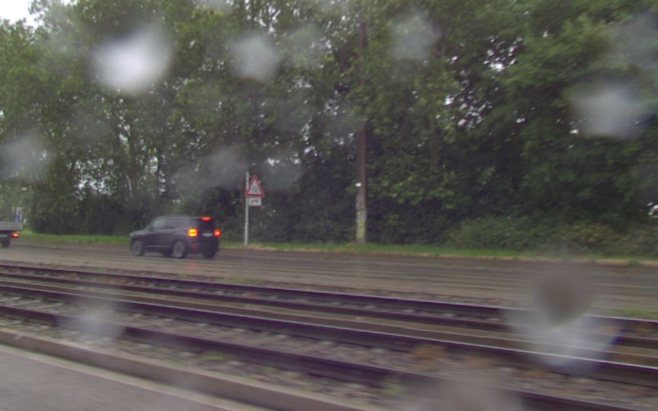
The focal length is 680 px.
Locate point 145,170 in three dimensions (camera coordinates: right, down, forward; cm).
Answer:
(-1405, -261, 5117)

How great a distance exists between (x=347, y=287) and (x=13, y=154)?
40213 mm

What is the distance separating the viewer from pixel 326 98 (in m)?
31.1

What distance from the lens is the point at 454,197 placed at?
29.1 metres

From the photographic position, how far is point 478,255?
81.9ft

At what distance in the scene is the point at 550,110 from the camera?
25.1 meters

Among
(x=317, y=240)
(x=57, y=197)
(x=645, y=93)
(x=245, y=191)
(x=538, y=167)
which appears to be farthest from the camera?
(x=57, y=197)

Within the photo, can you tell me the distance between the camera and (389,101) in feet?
84.6

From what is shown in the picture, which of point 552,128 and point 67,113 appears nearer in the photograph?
point 552,128

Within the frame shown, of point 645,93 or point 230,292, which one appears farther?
point 645,93

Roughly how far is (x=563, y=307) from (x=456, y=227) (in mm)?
18776

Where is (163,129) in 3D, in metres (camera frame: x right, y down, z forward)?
(-8.64, -3.86, 34.96)

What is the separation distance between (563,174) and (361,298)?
14.7 m

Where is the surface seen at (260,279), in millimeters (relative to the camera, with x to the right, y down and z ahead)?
(-1367, 1410, 13354)

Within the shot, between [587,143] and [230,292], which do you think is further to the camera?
[587,143]

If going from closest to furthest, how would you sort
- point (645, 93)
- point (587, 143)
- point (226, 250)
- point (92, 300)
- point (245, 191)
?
point (92, 300)
point (645, 93)
point (587, 143)
point (226, 250)
point (245, 191)

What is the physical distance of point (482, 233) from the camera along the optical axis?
2658cm

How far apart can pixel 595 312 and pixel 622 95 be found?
14943 millimetres

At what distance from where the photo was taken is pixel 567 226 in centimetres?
2504

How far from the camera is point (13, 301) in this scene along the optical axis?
34.2ft

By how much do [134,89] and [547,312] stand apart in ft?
95.5

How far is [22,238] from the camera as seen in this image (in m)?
43.3

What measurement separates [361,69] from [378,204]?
5.97 meters
